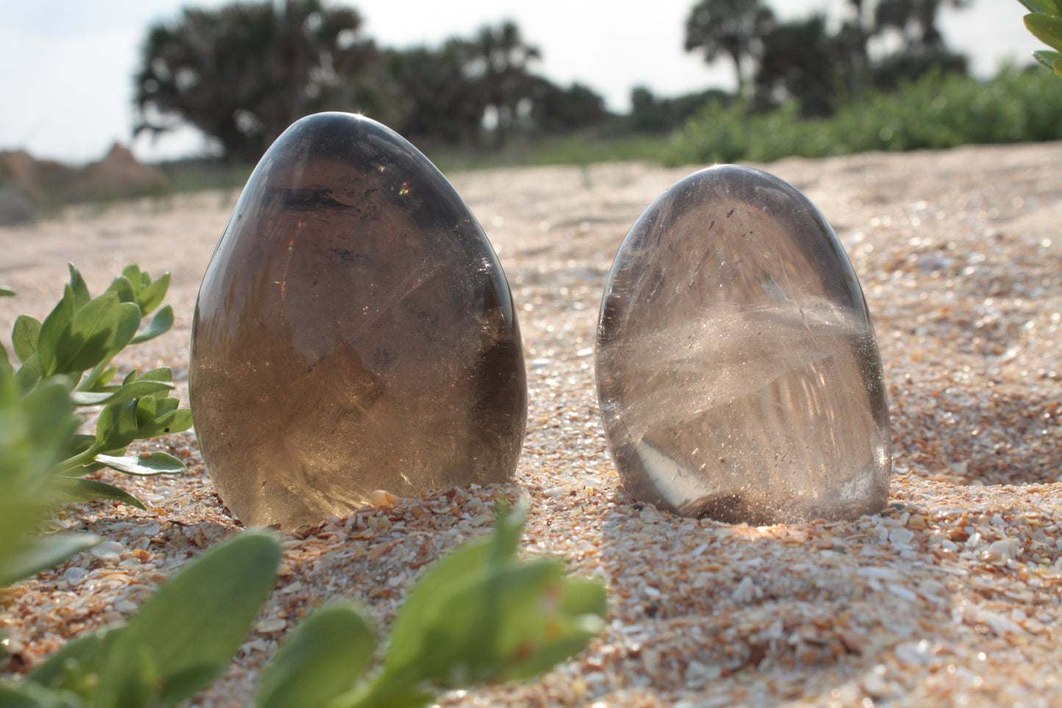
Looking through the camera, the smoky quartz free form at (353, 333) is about 0.278 m away.
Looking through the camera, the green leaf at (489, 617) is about 0.148 m away.
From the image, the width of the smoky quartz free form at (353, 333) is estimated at 0.085 m.
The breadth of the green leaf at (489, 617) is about 0.019 m.
